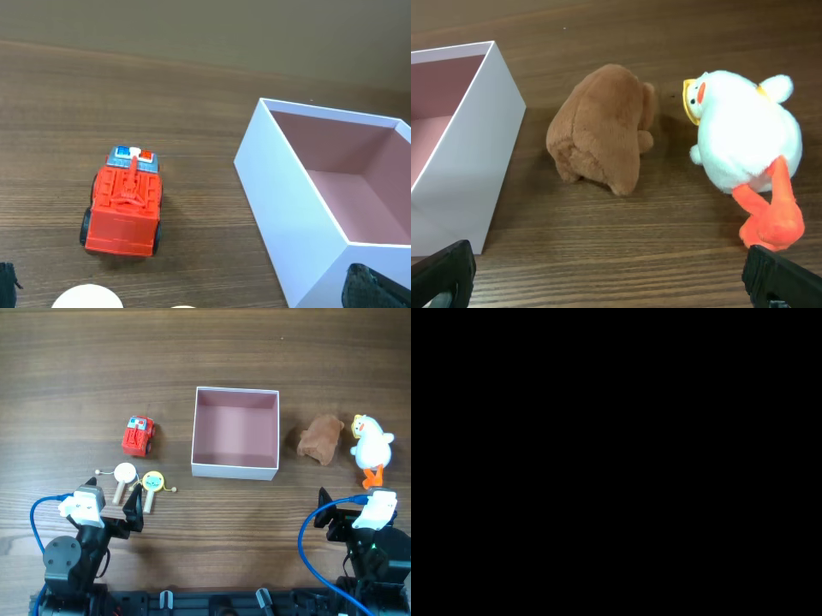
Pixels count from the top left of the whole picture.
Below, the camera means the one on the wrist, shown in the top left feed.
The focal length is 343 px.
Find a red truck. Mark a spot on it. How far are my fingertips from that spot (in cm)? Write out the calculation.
Where the fingertips would meet: pixel (178, 280), depth: about 9.5 cm
Red truck: pixel (124, 203), depth: about 23.5 cm
Ahead = object depth - fingertip depth = 23.5 - 9.5 = 14.0 cm
Right of the fingertips: about -3.8 cm
Down from the fingertips: about -0.4 cm
Straight-line distance = sqrt(ahead^2 + right^2 + down^2) = sqrt(14.0^2 + (-3.8)^2 + (-0.4)^2) = 14.5 cm
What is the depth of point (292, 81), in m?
0.671
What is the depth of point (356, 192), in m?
0.422
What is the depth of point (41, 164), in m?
0.341
